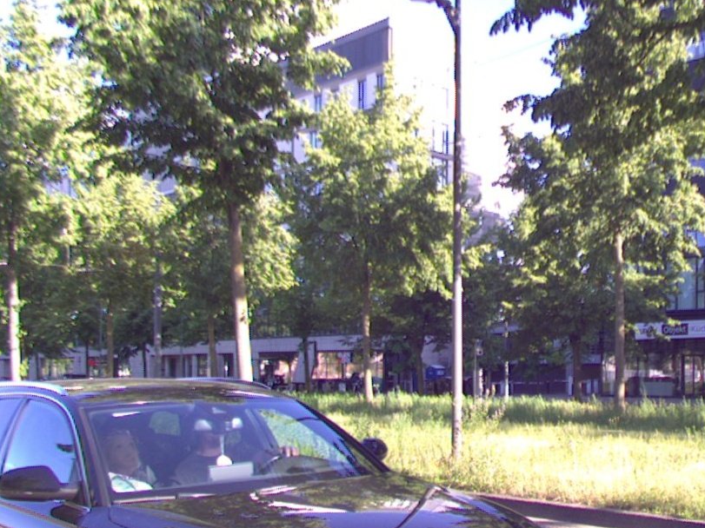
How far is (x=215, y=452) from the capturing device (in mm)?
5298

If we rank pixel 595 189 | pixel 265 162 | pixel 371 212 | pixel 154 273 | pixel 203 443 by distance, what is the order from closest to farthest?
pixel 203 443 < pixel 265 162 < pixel 595 189 < pixel 371 212 < pixel 154 273

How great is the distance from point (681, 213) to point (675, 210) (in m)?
0.28

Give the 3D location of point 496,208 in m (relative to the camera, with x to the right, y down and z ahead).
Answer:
(12.33, -4.59, 73.38)

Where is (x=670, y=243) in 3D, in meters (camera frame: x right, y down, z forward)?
(9.28, -0.64, 24.38)

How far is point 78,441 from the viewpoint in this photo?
16.2 ft

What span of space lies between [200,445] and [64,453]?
0.81 meters

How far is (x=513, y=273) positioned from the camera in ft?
115

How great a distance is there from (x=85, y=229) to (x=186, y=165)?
3299 cm

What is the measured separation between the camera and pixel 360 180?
28370 mm

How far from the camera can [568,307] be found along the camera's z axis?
36.5m

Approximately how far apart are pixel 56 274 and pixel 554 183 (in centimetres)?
3148

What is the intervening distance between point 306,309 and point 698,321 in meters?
22.7

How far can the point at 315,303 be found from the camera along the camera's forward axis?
45679 mm

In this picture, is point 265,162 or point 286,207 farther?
point 286,207

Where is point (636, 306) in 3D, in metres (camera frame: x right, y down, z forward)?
(11.54, 1.62, 33.98)

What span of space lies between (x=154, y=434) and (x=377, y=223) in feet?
80.2

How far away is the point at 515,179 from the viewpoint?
2437 cm

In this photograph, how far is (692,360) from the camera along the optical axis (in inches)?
1833

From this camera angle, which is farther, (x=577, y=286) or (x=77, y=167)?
(x=577, y=286)

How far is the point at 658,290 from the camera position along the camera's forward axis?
115 feet

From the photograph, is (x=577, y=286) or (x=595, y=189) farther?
(x=577, y=286)

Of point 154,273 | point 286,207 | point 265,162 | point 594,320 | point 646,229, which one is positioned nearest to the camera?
point 265,162
